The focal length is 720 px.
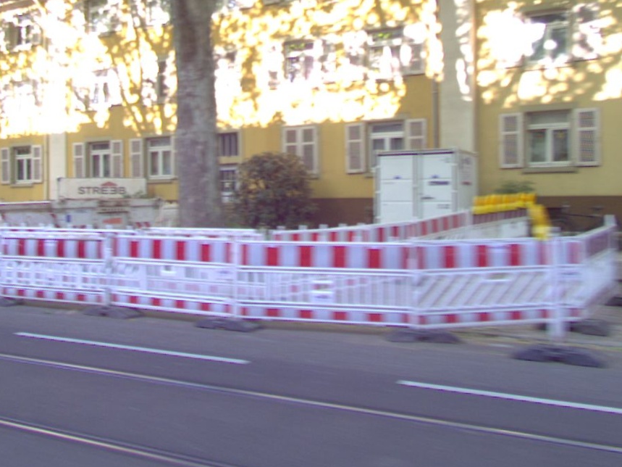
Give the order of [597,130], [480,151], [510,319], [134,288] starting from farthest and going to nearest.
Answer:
[480,151]
[597,130]
[134,288]
[510,319]

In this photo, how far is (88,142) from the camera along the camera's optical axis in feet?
93.7

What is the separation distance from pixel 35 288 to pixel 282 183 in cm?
1233

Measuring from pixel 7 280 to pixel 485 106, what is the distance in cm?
1617

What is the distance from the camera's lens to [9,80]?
30.5m

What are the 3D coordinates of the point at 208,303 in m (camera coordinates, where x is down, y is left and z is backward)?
(1.02, 1.54, -10.85)

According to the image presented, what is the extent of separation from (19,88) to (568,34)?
2211 centimetres

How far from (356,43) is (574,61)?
6.43 m

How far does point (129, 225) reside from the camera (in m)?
15.5

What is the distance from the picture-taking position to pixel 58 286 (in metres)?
10.00

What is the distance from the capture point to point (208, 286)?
1080 centimetres

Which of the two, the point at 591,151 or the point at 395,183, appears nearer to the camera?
the point at 395,183

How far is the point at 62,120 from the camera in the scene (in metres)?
29.1

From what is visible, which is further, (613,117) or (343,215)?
(343,215)

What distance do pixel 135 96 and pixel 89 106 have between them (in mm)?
2535

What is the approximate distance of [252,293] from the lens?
1051 cm

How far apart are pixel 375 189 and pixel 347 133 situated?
6.57ft

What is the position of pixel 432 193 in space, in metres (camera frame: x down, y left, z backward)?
(-1.05, -3.14, -19.51)

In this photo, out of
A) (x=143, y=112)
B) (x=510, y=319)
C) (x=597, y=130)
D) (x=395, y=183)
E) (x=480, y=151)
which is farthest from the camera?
(x=143, y=112)

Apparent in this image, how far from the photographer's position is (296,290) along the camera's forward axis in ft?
35.1

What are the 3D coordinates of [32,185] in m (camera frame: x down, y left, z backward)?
(-2.01, 12.13, -30.16)

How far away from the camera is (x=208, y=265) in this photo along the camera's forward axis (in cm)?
897

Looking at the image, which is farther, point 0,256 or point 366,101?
point 366,101
